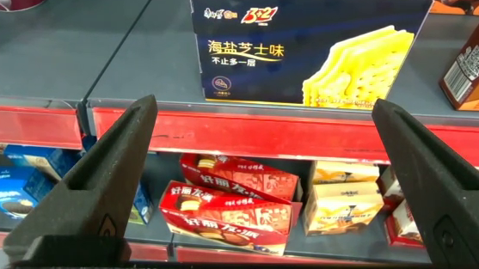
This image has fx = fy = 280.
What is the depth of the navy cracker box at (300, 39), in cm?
19.7
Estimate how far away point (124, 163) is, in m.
0.087
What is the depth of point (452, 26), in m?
0.332
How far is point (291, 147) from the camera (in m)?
0.250
